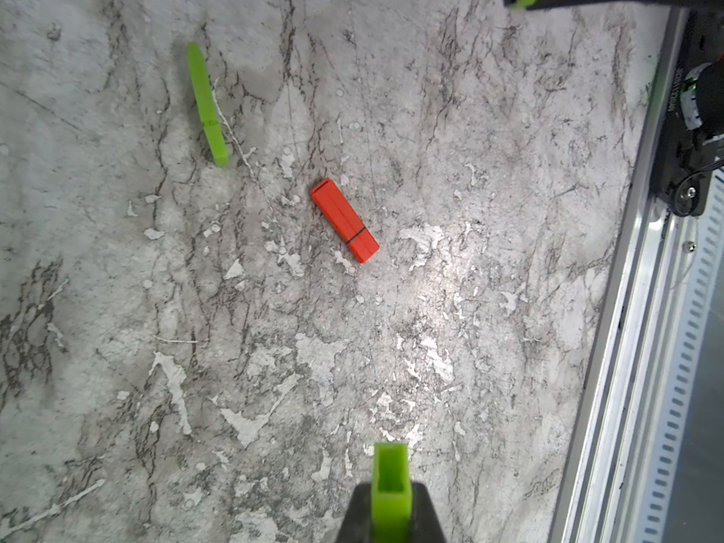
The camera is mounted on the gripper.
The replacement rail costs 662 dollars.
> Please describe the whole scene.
A camera looks down on a mottled grey and white surface with brownish veins, where a small red block-like object and a thin green object lie apart. Green-tipped gripper parts show at the bottom and top edges. Along the right side there is a metal rail with some dark hardware near the top.
> Estimate how far from the lens the point at (x=389, y=517) is. I need it in centimetres.
7.5 cm.
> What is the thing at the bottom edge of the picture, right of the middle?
A gripper finger with a green tip
> Depth of point (x=503, y=229) from the viewer in centimetres?
29.0 cm.
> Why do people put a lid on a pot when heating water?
A lid keeps the heat in, so the water boils sooner.
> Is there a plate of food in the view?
No, there is no plate of food in view.
> how much farther is point (x=650, y=198) compared to point (x=275, y=472)
I need it in centimetres.
10.9 cm.
> For this image, determine the depth of point (x=294, y=82). I need it in centimetres.
24.6 cm.
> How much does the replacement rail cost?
The replacement rail costs 662 dollars.
